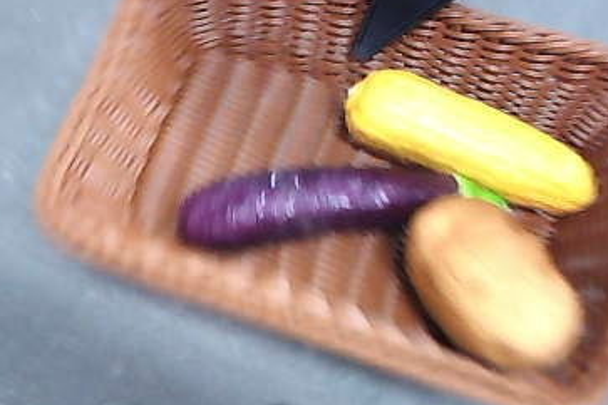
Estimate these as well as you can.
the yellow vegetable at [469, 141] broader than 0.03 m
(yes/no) Yes
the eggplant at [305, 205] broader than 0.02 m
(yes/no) Yes
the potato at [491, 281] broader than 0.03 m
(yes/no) Yes
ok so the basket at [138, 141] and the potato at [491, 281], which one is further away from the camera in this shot basket
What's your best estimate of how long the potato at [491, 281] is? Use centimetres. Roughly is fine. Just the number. 11
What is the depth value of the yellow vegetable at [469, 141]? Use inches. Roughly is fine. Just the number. 18
